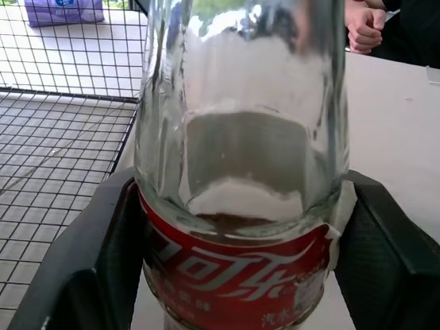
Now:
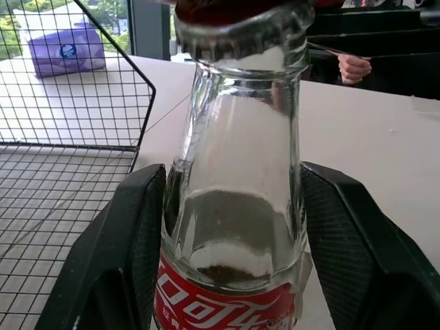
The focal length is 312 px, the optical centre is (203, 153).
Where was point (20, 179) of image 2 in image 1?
[11, 125]
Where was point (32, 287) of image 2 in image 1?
[24, 234]
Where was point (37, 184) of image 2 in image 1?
[30, 131]
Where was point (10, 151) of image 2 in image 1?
[1, 96]
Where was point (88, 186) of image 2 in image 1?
[86, 135]
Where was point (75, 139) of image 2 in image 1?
[72, 87]
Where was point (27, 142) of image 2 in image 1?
[19, 88]
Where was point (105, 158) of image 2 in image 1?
[104, 108]
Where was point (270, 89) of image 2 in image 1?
moved
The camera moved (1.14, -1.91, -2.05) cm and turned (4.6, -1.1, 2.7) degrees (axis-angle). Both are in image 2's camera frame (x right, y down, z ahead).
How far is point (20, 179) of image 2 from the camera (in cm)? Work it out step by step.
Match in image 1: (11, 125)
Lens distortion: small
With the camera's turn undone = (11, 125) rotated by (-4.6, 1.1, -2.7) degrees = (19, 159)
Shift in y = 159 - 179 = -20 px
Pixels from centre = 159 - 153 = 6 px
Depth = (focal length · move down - pixels from centre · move ahead) / shift = (312 · (-1.91) - 6 · (-2.05)) / (-20) = (-595.92 - (-12.3)) / (-20) = -583.62 / (-20) = 29.2 cm
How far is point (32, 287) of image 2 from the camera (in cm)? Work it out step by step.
Match in image 1: (24, 234)
Lens distortion: small
With the camera's turn undone = (24, 234) rotated by (-4.6, 1.1, -2.7) degrees = (32, 269)
Shift in y = 269 - 287 = -18 px
Pixels from centre = 269 - 153 = 116 px
Depth = (focal length · move down - pixels from centre · move ahead) / shift = (312 · (-1.91) - 116 · (-2.05)) / (-18) = (-595.92 - (-237.8)) / (-18) = -358.12 / (-18) = 19.9 cm
